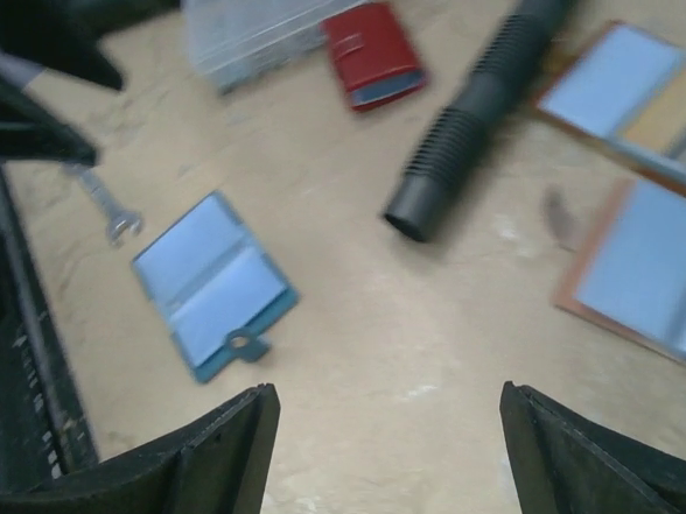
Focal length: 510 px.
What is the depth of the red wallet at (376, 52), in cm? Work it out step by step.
Physical span ≈ 7.0 cm
Opposite edges: (335, 69), (408, 40)
Span in the image = √((408 − 335)² + (69 − 40)²) = 79 px
Distance = focal length × physical span / span in the image = 510 × 7.0 / 79 = 45.2 cm
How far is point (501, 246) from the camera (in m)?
0.369
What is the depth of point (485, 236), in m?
0.376
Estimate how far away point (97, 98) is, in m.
0.608
